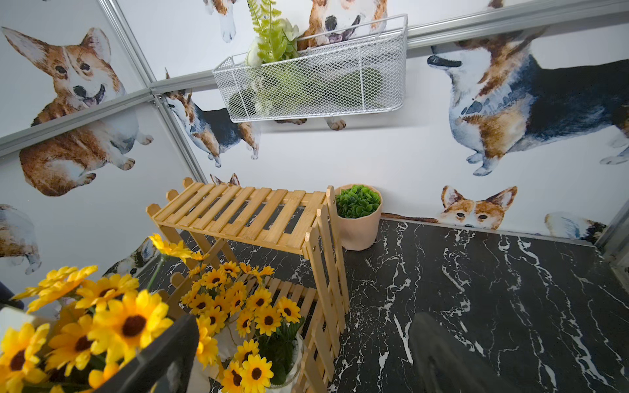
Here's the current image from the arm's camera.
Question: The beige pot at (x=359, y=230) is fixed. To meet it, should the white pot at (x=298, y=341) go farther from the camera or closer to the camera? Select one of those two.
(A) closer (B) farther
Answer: B

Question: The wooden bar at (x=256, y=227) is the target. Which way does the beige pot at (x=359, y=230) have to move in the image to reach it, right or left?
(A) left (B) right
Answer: A

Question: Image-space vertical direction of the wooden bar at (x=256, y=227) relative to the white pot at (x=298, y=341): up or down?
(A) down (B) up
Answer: B

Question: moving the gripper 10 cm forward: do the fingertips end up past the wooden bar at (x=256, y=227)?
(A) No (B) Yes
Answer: A

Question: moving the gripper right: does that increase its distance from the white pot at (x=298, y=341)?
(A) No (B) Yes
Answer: B

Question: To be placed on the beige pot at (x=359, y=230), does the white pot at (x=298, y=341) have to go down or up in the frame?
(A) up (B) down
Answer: A

